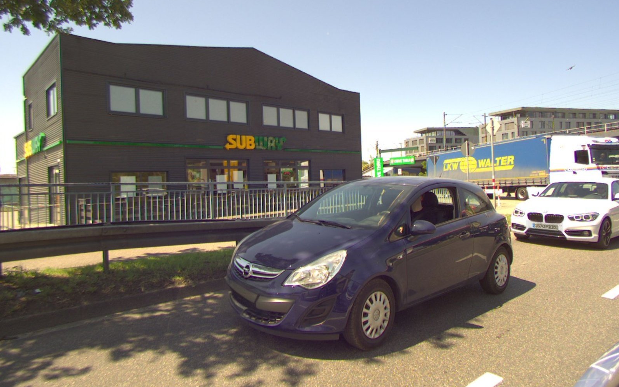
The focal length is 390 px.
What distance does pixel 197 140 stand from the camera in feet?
57.7

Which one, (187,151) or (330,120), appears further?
(330,120)

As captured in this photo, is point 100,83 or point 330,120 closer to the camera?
point 100,83

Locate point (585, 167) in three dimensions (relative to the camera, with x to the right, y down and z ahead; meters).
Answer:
(15.52, -1.44, 22.32)

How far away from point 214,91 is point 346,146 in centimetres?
1007

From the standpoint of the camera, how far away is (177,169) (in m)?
17.0

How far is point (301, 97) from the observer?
22316 mm

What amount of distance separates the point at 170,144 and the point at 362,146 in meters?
13.9

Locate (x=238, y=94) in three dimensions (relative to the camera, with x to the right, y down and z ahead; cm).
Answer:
(-360, -481, 1921)

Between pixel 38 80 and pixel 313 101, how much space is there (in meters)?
13.8

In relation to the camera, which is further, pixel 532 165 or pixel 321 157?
pixel 532 165

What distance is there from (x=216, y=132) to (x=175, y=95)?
252 centimetres

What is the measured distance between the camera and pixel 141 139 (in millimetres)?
15782

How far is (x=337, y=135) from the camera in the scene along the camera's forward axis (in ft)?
80.4

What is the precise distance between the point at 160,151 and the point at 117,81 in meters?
3.16

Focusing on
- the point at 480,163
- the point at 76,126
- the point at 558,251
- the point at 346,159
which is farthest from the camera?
the point at 480,163

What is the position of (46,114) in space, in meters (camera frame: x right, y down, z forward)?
(-10.90, -3.15, 15.44)

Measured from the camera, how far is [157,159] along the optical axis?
641 inches

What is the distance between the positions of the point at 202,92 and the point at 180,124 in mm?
1934

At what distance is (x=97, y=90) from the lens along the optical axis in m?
14.6

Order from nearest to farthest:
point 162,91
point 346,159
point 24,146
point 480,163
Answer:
point 162,91, point 24,146, point 346,159, point 480,163

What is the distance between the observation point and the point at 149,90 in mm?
16126

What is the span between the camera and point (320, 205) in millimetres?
4866
